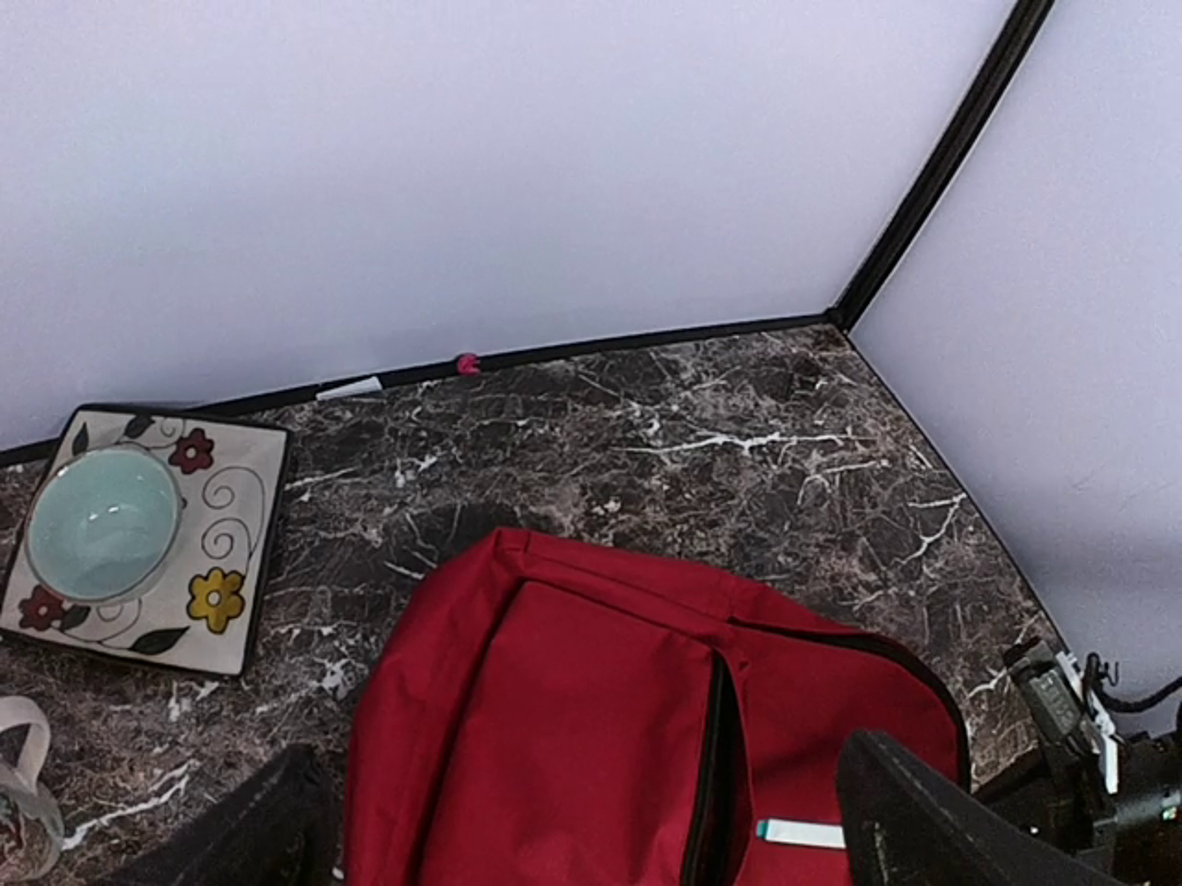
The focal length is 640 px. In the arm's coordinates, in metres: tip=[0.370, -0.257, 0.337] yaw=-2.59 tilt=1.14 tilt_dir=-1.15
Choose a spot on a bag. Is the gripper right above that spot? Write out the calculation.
Bag: at (584, 715)
Where the gripper would land: (455, 858)
Gap right in the picture ≈ 0.076 m
Gap up in the picture ≈ 0.095 m
Picture right, in the arm's axes = (cos(yaw), sin(yaw)) = (cos(-2.59), sin(-2.59)) = (-0.852, -0.524)
Picture up, in the arm's axes = (-sin(yaw), cos(yaw)) = (0.524, -0.852)
Move = gap right × picture right + gap up × picture up = 0.076 × (-0.852, -0.524) + 0.095 × (0.524, -0.852) = (-0.015, -0.121) m
New position = tip + move = (0.370, -0.257) + (-0.015, -0.121) = (0.355, -0.378) m
Distance to move = √((-0.015)² + (-0.121)²) = 0.122 m
Lined up (within 0.02 m)? 0.122 ≥ 0.02, so no
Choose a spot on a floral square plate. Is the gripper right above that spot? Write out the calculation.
Floral square plate: at (194, 619)
Where the gripper would land: (455, 858)
Gap right in the picture ≈ -0.191 m
Gap up in the picture ≈ 0.133 m
Picture right, in the arm's axes = (cos(yaw), sin(yaw)) = (cos(-2.59), sin(-2.59)) = (-0.852, -0.524)
Picture up, in the arm's axes = (-sin(yaw), cos(yaw)) = (0.524, -0.852)
Move = gap right × picture right + gap up × picture up = -0.191 × (-0.852, -0.524) + 0.133 × (0.524, -0.852) = (0.232, -0.013) m
New position = tip + move = (0.370, -0.257) + (0.232, -0.013) = (0.602, -0.270) m
Distance to move = √(0.232² + (-0.013)²) = 0.232 m
Lined up (within 0.02 m)? 0.232 ≥ 0.02, so no
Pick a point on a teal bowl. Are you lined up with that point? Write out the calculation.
Teal bowl: at (104, 517)
Where the gripper would land: (455, 858)
Gap right in the picture ≈ -0.271 m
Gap up in the picture ≈ 0.177 m
Picture right, in the arm's axes = (cos(yaw), sin(yaw)) = (cos(-2.59), sin(-2.59)) = (-0.852, -0.524)
Picture up, in the arm's axes = (-sin(yaw), cos(yaw)) = (0.524, -0.852)
Move = gap right × picture right + gap up × picture up = -0.271 × (-0.852, -0.524) + 0.177 × (0.524, -0.852) = (0.324, -0.009) m
New position = tip + move = (0.370, -0.257) + (0.324, -0.009) = (0.694, -0.266) m
Distance to move = √(0.324² + (-0.009)²) = 0.324 m
Lined up (within 0.02 m)? 0.324 ≥ 0.02, so no
